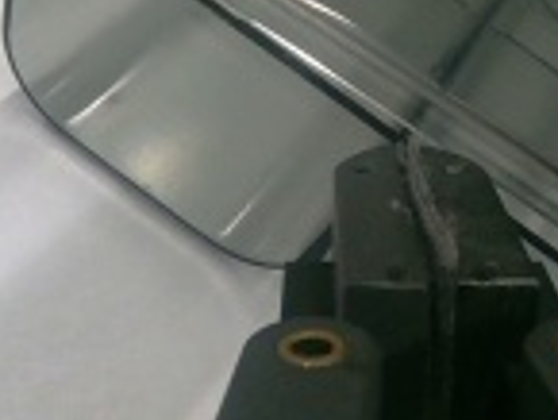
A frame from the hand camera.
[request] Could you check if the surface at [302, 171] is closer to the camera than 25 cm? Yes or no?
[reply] Yes
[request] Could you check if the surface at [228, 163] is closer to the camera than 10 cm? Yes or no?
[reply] No
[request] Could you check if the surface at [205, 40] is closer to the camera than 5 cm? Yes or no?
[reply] No
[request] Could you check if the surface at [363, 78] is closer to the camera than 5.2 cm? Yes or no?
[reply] No
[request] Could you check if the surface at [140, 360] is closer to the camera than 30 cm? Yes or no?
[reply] Yes
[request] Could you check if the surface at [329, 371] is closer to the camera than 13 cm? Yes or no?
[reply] Yes
